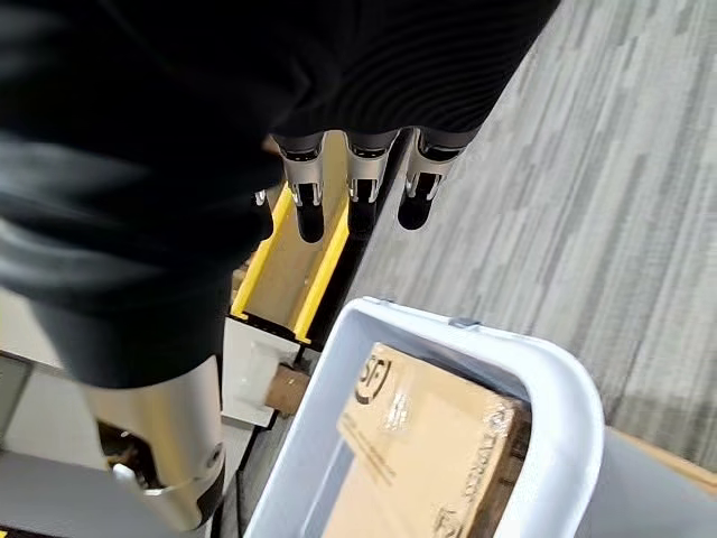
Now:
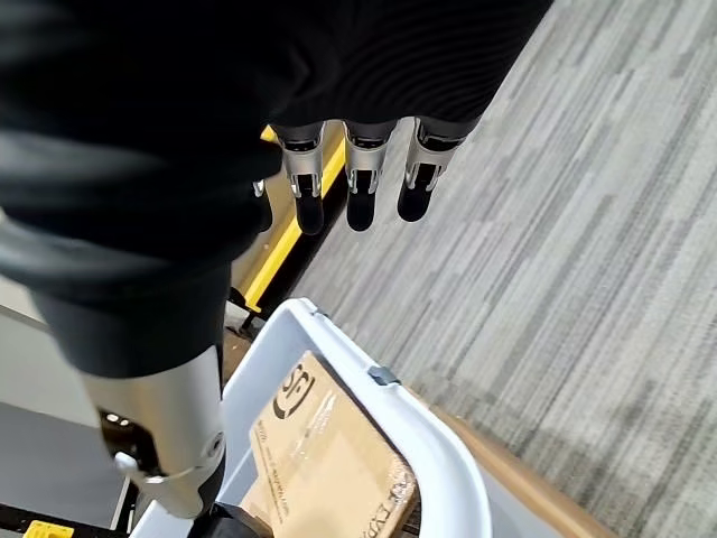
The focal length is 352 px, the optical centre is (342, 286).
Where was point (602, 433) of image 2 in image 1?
[692, 383]
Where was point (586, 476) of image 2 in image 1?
[686, 431]
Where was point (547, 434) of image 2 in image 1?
[634, 398]
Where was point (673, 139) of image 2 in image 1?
[692, 89]
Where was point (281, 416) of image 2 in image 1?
[366, 402]
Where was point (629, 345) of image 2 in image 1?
[699, 291]
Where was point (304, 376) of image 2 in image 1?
[379, 362]
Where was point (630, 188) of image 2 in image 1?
[661, 144]
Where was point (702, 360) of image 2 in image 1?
out of view
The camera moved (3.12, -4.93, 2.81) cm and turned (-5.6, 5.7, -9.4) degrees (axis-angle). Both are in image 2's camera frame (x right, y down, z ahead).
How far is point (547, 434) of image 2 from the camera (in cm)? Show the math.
In image 1: (634, 398)
Lens distortion: small
With the camera's turn undone = (634, 398) rotated by (5.6, -5.7, 9.4) degrees = (555, 394)
Parallax in y = 394 - 434 = -40 px
Pixels from centre = 394 - 286 = 108 px
Depth = (focal length * move down - pixels from centre * move ahead) / parallax = (352 * (-4.93) - 108 * 2.81) / (-40) = (-1735.36 - 303.48) / (-40) = -2038.84 / (-40) = 51.0 cm
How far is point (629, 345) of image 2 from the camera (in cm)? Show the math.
In image 1: (699, 291)
Lens distortion: small
With the camera's turn undone = (699, 291) rotated by (5.6, -5.7, 9.4) degrees = (631, 308)
Parallax in y = 308 - 345 = -37 px
Pixels from centre = 308 - 286 = 22 px
Depth = (focal length * move down - pixels from centre * move ahead) / parallax = (352 * (-4.93) - 22 * 2.81) / (-37) = (-1735.36 - 61.82) / (-37) = -1797.18 / (-37) = 48.6 cm
